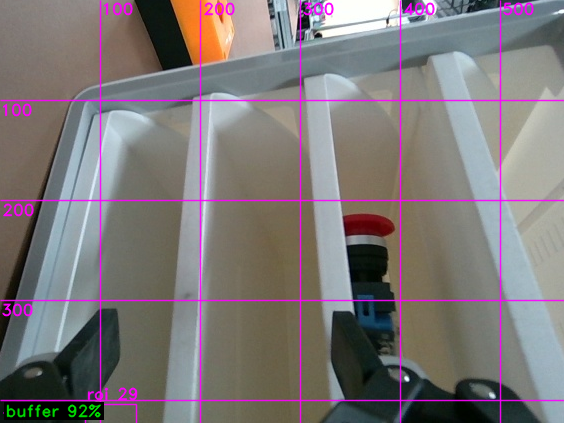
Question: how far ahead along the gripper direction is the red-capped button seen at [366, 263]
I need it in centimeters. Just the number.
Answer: 4.8

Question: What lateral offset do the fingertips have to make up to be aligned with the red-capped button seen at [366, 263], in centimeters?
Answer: right 7.4

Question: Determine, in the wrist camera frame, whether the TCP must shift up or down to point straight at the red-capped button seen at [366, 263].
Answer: up

